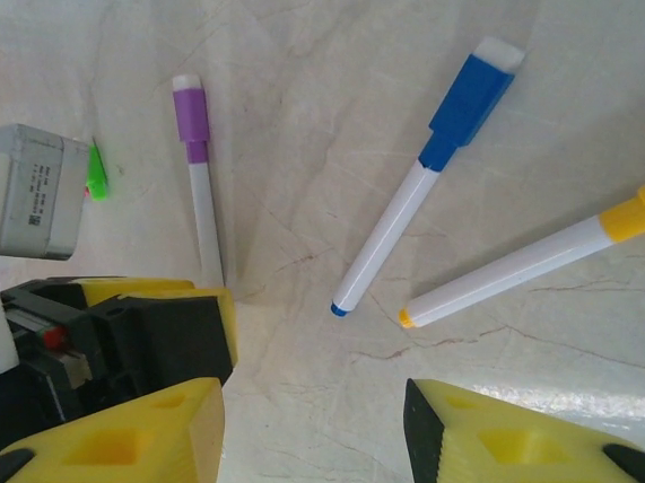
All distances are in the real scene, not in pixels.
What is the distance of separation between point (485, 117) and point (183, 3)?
15.5 centimetres

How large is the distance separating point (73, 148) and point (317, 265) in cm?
10.4

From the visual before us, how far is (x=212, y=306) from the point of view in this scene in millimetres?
182

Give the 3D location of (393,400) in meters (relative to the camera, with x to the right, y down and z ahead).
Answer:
(0.029, 0.066, 0.185)

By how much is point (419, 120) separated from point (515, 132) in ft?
0.103

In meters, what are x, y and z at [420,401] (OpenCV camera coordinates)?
(0.018, 0.029, 0.081)

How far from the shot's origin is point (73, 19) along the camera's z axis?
0.265 m

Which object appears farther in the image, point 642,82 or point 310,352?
point 310,352

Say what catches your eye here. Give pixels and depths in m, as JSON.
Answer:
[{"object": "blue cap", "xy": [469, 99], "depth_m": 0.129}, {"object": "yellow cap", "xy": [642, 210], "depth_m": 0.113}, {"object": "purple cap", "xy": [191, 120], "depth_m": 0.209}, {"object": "pale veined table", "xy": [325, 31], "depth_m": 0.163}]

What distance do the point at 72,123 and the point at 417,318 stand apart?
0.268 m

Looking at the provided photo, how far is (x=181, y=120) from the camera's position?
21.1 cm

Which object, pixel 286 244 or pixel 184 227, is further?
pixel 184 227

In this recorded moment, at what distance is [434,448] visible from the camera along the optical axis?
0.074 m

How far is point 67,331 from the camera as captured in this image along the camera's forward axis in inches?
5.67

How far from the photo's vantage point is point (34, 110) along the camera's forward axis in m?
0.327

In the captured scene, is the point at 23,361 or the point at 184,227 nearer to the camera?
the point at 23,361

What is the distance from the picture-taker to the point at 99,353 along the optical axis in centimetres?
14.9

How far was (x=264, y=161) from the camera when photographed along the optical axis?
0.197 metres
